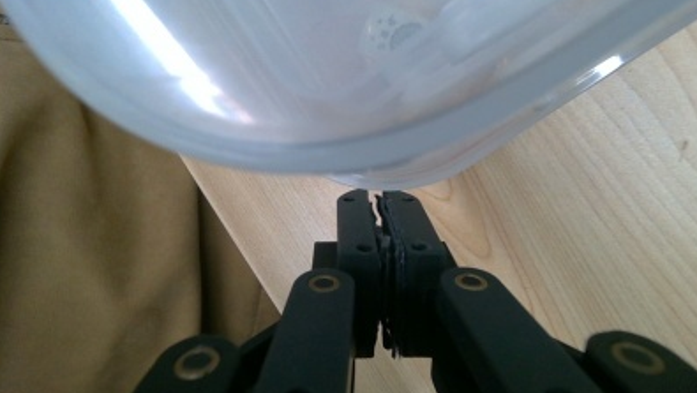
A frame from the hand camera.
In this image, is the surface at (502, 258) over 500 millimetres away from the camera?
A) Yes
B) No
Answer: B
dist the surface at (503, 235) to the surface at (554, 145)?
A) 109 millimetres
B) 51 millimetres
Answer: B
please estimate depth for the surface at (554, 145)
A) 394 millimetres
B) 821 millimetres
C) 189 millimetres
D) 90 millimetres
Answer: C
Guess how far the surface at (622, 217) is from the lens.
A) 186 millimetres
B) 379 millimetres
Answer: A
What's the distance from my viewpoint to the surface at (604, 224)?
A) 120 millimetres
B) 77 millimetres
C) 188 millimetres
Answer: C
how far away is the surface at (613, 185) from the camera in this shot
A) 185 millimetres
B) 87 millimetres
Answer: A
